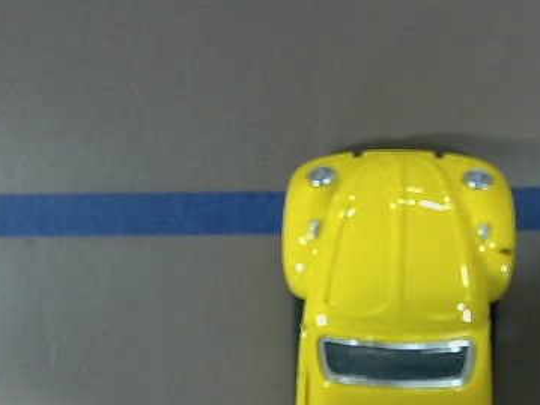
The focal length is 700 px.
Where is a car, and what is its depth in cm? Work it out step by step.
Position in the image: (397, 371)
Endpoints: (298, 377), (491, 377)
Size in pixels = 491 - 298 = 193 px
Real size: about 3.8 cm
Distance from the camera = focal length * real size / size in pixels = 700 * 3.8 / 193 = 13.8 cm
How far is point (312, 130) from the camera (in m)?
0.16
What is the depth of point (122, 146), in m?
0.16
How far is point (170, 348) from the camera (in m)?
0.17
